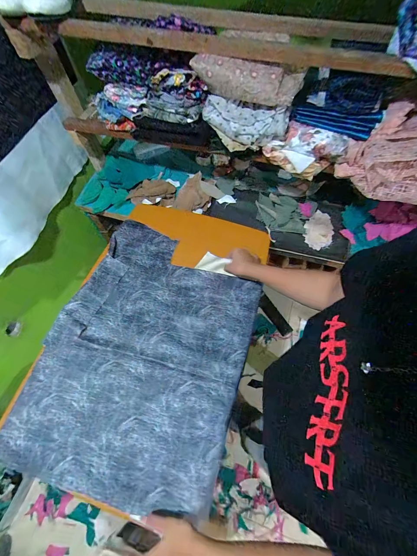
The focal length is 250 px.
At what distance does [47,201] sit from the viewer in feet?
3.028

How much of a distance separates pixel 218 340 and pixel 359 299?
1.088 ft

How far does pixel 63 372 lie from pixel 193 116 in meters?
0.722

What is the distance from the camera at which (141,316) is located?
65.2 cm

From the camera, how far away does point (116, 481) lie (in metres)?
0.486

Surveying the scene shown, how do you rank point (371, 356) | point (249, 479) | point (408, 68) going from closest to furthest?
point (371, 356), point (408, 68), point (249, 479)

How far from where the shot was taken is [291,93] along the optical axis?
0.540 meters

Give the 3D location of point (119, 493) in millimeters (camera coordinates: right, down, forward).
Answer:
(-171, 416, 476)

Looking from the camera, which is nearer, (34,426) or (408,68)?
(408,68)

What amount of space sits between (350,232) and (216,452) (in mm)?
786

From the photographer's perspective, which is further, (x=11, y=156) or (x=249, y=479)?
(x=249, y=479)

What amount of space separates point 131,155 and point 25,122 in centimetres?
39.4

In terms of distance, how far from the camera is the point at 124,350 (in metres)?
0.608

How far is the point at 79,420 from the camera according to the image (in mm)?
543

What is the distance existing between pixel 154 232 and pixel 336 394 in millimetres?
660

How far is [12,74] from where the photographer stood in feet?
2.231

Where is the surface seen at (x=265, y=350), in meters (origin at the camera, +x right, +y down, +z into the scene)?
(0.297, 0.376, 1.284)

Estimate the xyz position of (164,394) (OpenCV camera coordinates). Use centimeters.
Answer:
(-10.0, 26.4, 55.8)

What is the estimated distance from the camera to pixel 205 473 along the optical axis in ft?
1.574

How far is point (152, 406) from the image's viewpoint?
54.7 cm

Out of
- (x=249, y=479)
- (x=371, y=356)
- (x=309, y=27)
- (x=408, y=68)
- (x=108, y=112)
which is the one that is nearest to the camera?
(x=371, y=356)

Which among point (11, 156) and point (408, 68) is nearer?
point (408, 68)

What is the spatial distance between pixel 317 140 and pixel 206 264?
0.421 metres
